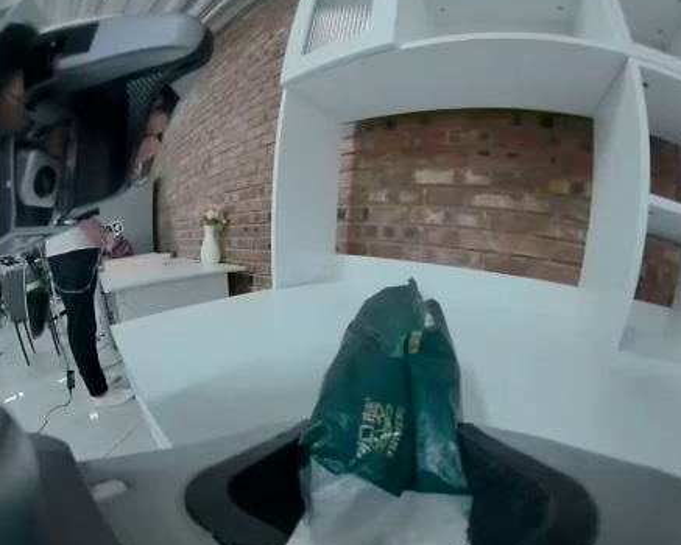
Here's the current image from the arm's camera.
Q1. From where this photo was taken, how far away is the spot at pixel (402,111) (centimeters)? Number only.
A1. 62.4

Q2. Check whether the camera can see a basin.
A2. No

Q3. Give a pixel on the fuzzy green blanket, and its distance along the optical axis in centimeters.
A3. No fuzzy green blanket visible

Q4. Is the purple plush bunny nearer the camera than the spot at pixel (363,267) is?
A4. Not visible

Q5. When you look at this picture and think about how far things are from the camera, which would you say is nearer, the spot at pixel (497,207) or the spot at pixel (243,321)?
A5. spot at pixel (243,321)

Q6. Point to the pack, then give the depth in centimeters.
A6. (391,394), 8.6 cm

